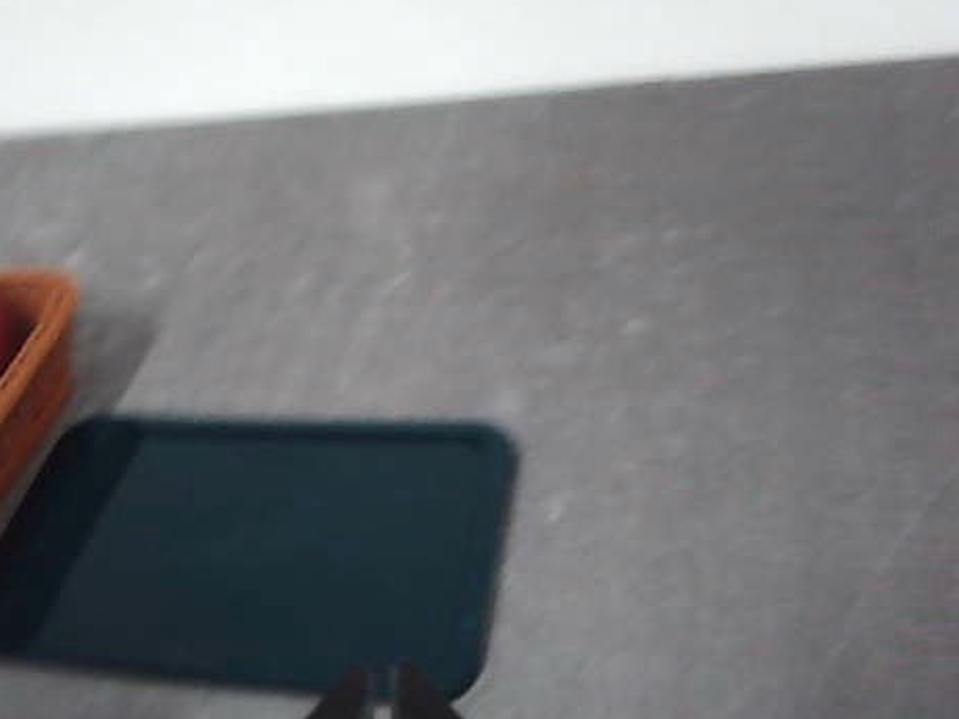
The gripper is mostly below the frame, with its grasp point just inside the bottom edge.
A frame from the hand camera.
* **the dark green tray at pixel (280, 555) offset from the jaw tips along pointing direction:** 12 in
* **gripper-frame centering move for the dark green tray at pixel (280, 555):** left by 2 in, down by 5 in
